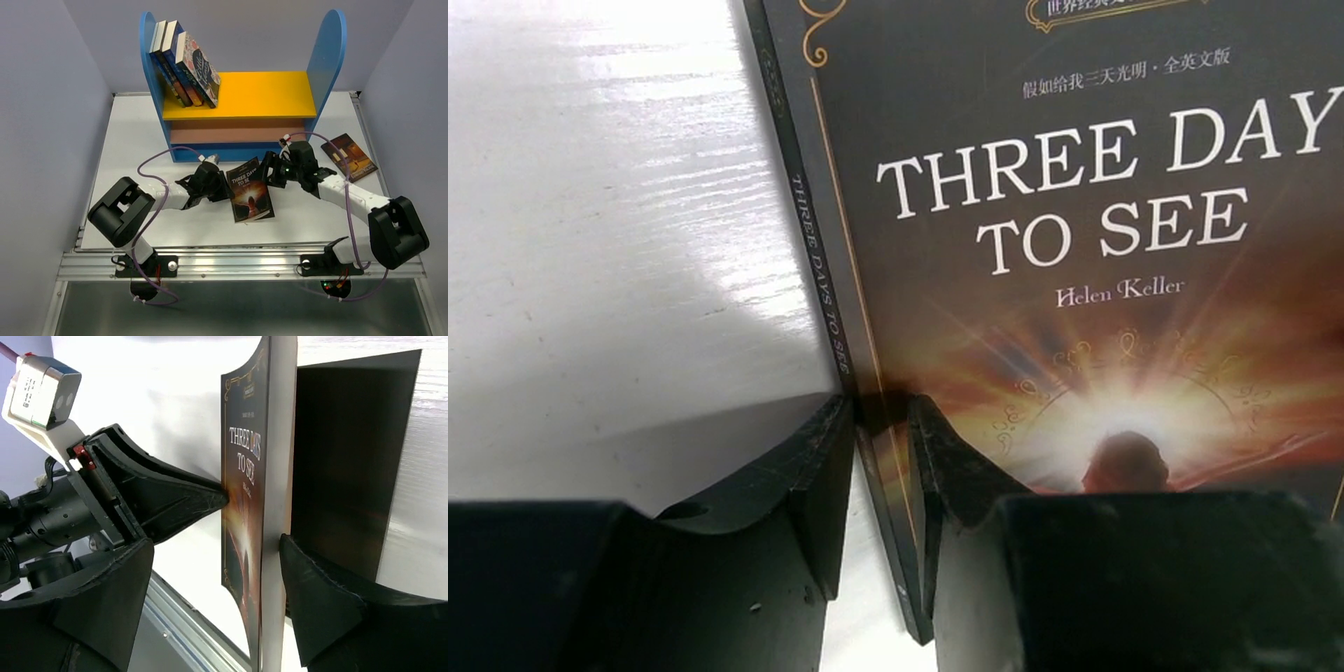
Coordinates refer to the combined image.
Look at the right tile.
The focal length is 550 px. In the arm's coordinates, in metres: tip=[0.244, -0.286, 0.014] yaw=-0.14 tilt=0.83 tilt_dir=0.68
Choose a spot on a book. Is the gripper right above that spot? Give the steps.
Book: pixel (1078, 224)
Spot straight below the gripper: (878, 403)
Error right in the image ≈ 0.033 m
Error up in the image ≈ 0.048 m
Image right, in the arm's axes = (cos(yaw), sin(yaw)) = (cos(-0.14), sin(-0.14)) = (0.990, -0.140)
Image up, in the arm's axes = (-sin(yaw), cos(yaw)) = (0.140, 0.990)
Move = error right × image right + error up × image up = 0.033 × (0.990, -0.140) + 0.048 × (0.140, 0.990) = (0.039, 0.043) m
Goal = tip + move = (0.244, -0.286) + (0.039, 0.043) = (0.283, -0.243) m
Length of the move = √(0.039² + 0.043²) = 0.058 m
Lined up (within 0.02 m)? 0.058 ≥ 0.02, so no
